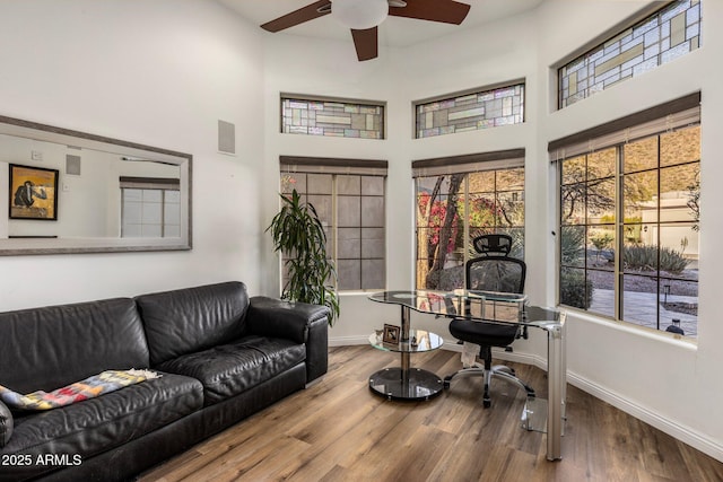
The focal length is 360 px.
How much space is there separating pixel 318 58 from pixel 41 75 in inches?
99.5

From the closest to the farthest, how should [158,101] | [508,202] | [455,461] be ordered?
1. [455,461]
2. [158,101]
3. [508,202]

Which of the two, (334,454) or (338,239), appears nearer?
(334,454)

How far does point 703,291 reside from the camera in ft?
7.10

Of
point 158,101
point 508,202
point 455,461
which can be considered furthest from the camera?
point 508,202

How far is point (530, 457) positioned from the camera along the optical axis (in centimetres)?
207

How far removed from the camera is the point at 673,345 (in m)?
2.31

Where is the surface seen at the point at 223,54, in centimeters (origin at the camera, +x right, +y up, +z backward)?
(-134, 181, -345)

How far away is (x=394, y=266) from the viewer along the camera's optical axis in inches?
165

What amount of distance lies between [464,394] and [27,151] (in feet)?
11.5

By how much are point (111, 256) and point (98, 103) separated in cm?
112

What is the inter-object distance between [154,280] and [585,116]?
150 inches

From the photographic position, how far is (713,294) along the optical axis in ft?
6.93

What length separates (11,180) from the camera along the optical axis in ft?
7.12

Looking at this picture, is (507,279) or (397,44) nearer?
(507,279)

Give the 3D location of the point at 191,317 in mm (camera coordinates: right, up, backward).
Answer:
(-1318, -596, -2758)

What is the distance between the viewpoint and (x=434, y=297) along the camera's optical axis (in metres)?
3.09

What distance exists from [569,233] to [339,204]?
2.38 metres

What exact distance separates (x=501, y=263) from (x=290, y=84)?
115 inches

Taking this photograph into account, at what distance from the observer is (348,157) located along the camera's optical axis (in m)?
4.04

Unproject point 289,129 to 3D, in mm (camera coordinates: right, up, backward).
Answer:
(-815, 1270, -4039)

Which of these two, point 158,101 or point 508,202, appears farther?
point 508,202

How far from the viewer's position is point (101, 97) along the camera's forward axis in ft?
8.47
